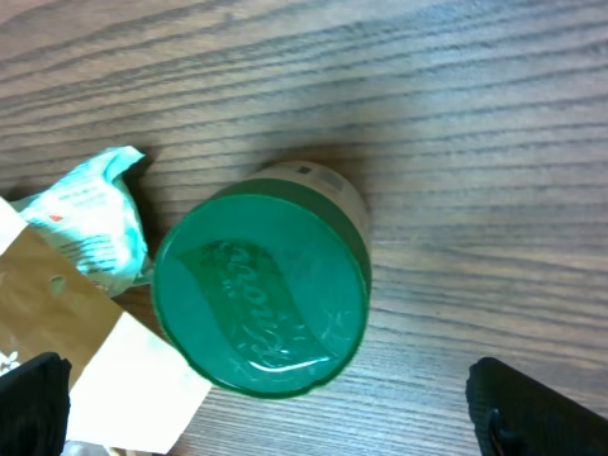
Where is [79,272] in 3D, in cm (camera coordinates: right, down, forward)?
(-9.4, 1.9, 16.5)

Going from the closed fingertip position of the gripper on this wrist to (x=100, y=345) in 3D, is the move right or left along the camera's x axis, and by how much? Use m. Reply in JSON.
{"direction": "left", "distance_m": 0.072}

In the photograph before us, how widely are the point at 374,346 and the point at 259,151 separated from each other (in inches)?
4.47

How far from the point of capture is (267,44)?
18.2 centimetres

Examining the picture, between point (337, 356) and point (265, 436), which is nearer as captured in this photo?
point (337, 356)

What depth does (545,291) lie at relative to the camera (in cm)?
19.2

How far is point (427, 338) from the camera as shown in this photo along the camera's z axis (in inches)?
8.12

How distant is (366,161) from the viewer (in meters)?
0.189

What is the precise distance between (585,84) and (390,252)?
0.338ft

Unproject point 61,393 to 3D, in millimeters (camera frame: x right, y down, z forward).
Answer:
(-55, 37, 89)

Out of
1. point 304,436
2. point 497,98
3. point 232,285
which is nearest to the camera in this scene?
point 232,285

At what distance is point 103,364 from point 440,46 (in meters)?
0.185

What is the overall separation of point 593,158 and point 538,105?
0.032 meters

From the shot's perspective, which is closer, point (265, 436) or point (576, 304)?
point (576, 304)

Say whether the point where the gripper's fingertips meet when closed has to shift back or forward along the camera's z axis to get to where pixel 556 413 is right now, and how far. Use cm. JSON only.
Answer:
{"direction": "back", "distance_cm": 2.5}

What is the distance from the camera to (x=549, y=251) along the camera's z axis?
187mm

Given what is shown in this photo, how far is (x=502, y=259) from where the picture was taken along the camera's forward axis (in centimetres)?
19.1

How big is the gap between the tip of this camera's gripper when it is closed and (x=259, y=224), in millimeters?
42

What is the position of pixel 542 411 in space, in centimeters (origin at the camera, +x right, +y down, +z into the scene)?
(4.1, 3.1, 7.3)

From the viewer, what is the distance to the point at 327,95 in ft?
0.602

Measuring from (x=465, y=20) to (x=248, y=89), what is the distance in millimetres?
95

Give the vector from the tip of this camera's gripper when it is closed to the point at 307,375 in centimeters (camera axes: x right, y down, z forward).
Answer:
(0.7, 1.0, 2.9)

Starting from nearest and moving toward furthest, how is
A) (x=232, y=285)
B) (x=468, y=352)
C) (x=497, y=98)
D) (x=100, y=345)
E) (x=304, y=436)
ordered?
(x=232, y=285) < (x=100, y=345) < (x=497, y=98) < (x=468, y=352) < (x=304, y=436)

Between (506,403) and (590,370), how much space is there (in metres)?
0.152

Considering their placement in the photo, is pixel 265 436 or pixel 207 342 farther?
pixel 265 436

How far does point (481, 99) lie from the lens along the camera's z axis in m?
0.175

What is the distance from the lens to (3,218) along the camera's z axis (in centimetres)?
18.3
